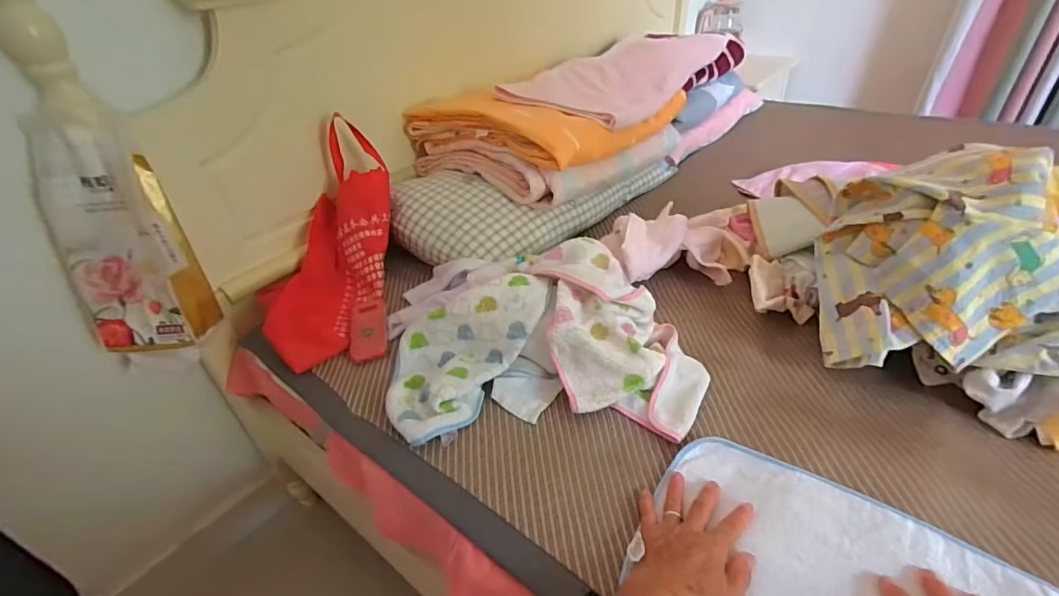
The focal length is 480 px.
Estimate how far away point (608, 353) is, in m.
0.624
